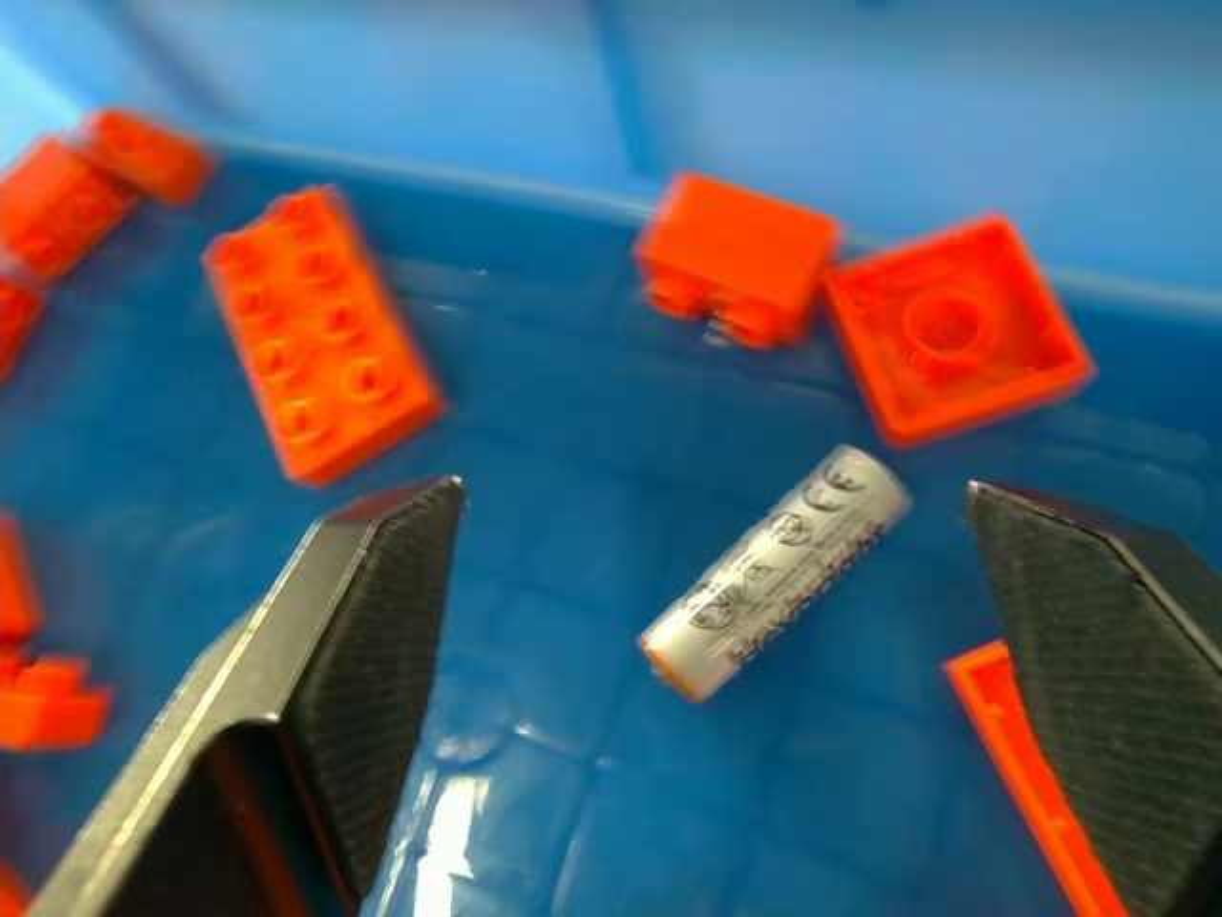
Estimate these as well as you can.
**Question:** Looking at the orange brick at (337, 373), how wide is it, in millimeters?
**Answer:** That'd be about 33mm.

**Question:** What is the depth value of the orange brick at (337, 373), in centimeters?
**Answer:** Its depth is about 15.3cm.

